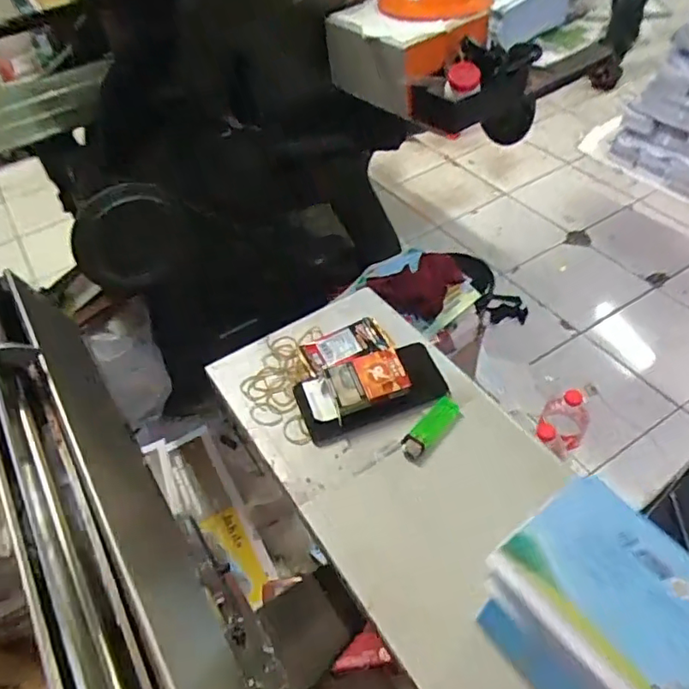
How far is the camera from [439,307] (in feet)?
3.673

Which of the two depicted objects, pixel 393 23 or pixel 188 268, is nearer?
pixel 393 23

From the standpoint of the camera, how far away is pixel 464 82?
95.2 cm

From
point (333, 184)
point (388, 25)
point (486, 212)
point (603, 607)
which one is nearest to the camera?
point (603, 607)

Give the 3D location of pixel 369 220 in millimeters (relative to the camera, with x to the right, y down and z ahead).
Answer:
(71, -347, 1592)

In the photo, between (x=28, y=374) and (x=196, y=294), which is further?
(x=196, y=294)

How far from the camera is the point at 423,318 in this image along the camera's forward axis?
1.104 meters

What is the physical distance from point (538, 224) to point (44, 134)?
4.498 ft

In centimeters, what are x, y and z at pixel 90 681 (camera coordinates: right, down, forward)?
(-15.9, 21.1, 35.6)

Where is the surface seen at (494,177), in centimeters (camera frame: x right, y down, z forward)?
(52.0, -58.0, 197.5)

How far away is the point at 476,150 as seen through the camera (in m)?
2.091

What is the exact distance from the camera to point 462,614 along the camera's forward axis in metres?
0.471

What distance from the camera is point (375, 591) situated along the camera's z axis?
49.5 centimetres

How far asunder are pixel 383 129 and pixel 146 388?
0.798 m

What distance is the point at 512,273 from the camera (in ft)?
5.354

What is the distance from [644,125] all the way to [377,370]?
167.9 cm

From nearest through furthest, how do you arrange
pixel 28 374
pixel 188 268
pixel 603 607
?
pixel 603 607 → pixel 28 374 → pixel 188 268

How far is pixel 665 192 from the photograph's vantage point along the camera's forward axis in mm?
1866

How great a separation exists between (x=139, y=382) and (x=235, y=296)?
304mm

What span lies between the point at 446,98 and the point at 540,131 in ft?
4.396

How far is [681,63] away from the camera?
1.638m

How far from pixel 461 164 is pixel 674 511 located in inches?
62.65

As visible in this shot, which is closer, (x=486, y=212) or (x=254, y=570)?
(x=254, y=570)
